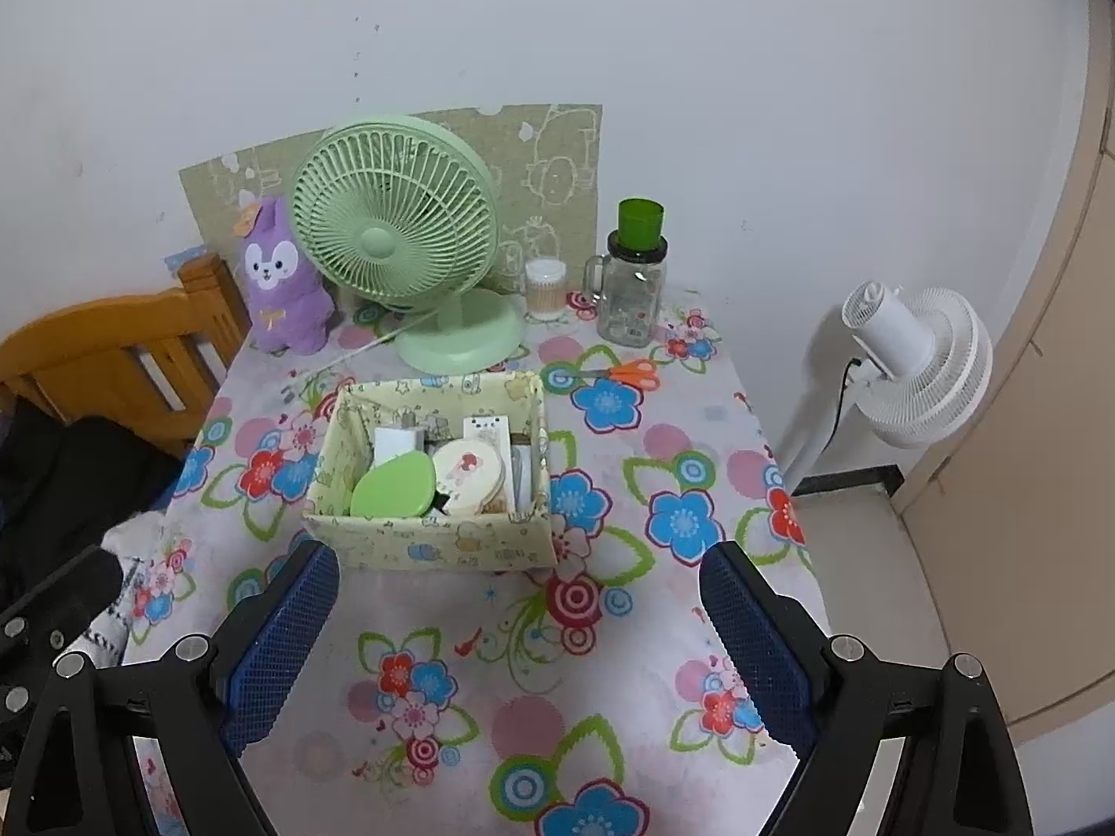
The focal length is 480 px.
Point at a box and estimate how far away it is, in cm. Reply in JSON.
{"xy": [436, 541], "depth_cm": 36.7}
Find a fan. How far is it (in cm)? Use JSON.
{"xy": [392, 201], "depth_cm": 38.4}
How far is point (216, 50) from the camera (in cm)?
39.7
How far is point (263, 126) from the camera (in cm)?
49.4
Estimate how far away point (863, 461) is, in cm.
117.9
